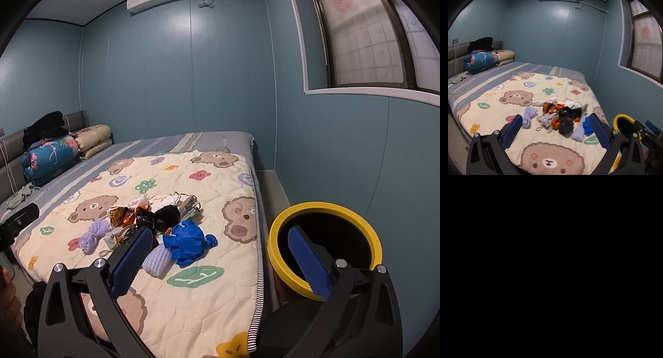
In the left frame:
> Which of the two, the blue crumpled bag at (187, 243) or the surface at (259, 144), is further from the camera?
the surface at (259, 144)
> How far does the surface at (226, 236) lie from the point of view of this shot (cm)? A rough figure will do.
about 36 cm
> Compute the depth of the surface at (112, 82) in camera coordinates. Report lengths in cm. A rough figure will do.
about 161 cm
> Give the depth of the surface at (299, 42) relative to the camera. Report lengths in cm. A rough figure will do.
about 71 cm
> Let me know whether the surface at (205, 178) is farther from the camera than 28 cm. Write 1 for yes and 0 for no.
1
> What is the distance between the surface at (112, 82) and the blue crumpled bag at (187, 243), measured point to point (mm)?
about 2331 mm
